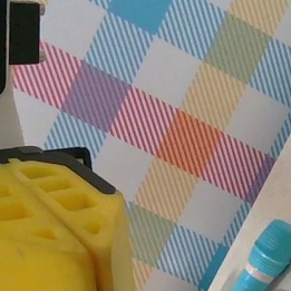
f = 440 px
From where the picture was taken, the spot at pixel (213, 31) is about 0.75 m away.
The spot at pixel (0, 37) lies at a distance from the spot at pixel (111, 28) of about 0.59 m.
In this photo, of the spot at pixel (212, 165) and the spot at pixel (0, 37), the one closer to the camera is the spot at pixel (0, 37).
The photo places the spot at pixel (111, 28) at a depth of 0.72 m.
